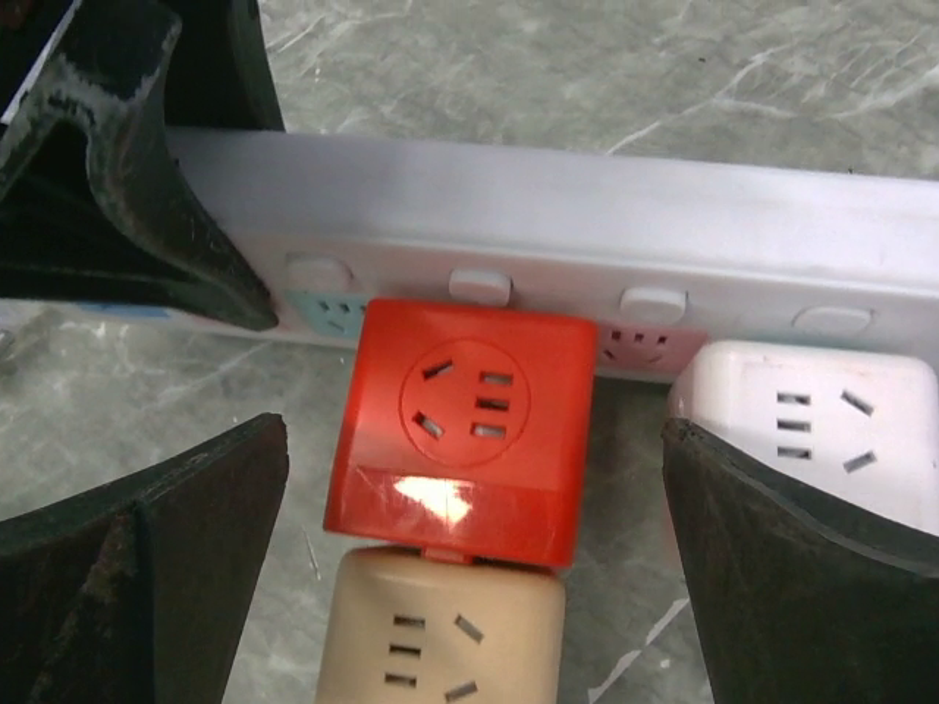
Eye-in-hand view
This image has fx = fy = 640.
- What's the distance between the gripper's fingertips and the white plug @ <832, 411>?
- 8.6 cm
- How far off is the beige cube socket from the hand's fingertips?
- 4.5 cm
